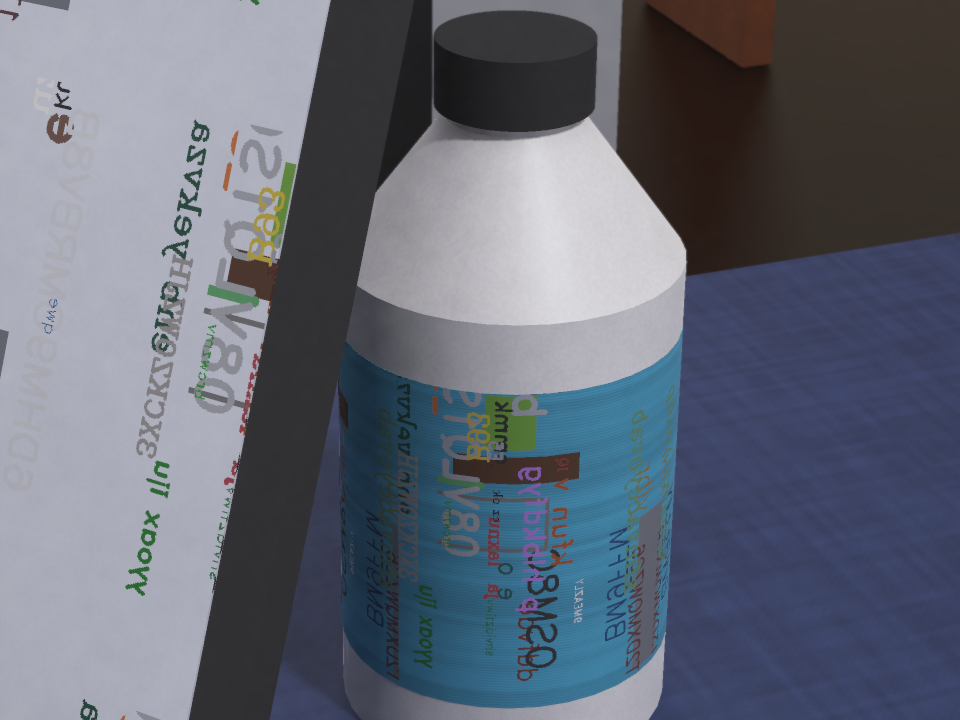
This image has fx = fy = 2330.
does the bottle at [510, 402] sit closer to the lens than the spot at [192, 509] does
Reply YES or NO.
NO.
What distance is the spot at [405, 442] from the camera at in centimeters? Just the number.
43.2
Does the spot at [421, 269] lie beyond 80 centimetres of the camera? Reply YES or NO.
NO.
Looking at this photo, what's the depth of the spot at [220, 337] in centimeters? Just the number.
34.3
